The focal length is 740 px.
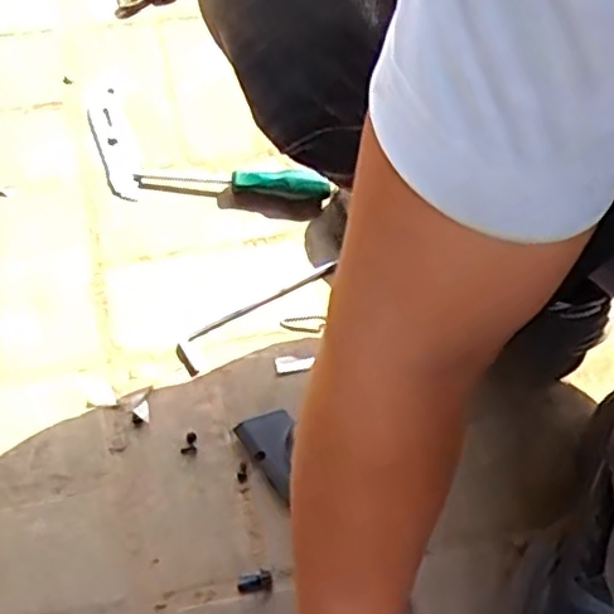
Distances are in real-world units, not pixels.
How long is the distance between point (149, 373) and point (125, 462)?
0.262 ft

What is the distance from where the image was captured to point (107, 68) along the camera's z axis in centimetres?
77.1

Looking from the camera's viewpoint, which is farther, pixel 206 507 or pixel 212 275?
pixel 212 275

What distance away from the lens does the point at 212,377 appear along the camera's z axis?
0.647 m

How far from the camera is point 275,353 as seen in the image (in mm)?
665

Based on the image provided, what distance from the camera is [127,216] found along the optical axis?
0.706 m

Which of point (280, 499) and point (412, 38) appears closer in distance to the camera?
point (412, 38)

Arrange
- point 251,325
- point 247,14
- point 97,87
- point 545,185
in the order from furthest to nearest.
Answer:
point 97,87, point 251,325, point 247,14, point 545,185

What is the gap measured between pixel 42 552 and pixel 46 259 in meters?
0.264

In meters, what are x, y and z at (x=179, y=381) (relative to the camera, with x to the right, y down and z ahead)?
(-0.112, 0.065, 0.643)

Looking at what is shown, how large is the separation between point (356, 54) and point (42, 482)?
42.8 centimetres

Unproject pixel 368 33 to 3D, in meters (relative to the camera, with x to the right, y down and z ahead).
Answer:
(0.027, -0.121, 0.336)

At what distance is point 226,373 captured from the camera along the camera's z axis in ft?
2.135

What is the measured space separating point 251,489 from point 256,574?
0.216 feet

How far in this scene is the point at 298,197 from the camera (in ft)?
2.347

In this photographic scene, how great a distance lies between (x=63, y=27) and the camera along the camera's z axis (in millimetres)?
801

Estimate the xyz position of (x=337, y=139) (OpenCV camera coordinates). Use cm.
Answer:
(1.4, -8.4, 37.6)

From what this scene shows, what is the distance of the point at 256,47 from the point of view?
34.9 centimetres

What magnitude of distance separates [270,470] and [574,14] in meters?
0.463

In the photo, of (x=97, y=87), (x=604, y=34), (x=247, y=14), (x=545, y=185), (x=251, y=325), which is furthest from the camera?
(x=97, y=87)

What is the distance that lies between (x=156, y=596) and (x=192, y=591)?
0.027 meters

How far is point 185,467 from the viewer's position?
60.9 centimetres

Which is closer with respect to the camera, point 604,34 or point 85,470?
point 604,34
